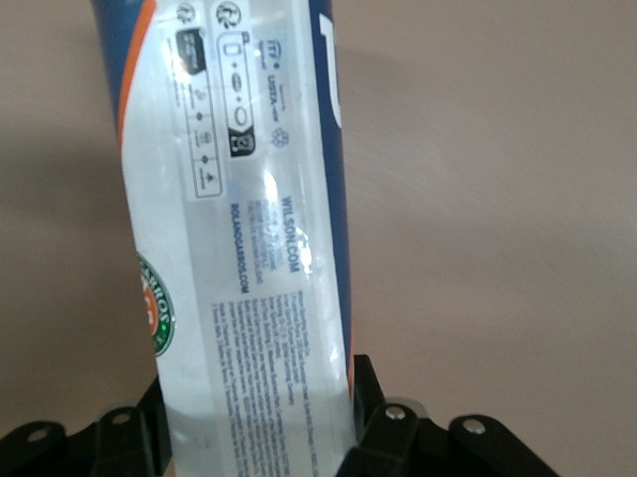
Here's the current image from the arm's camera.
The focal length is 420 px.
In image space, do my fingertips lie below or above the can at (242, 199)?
below

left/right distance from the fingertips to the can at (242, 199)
0.3 centimeters left

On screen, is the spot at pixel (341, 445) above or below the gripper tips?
below

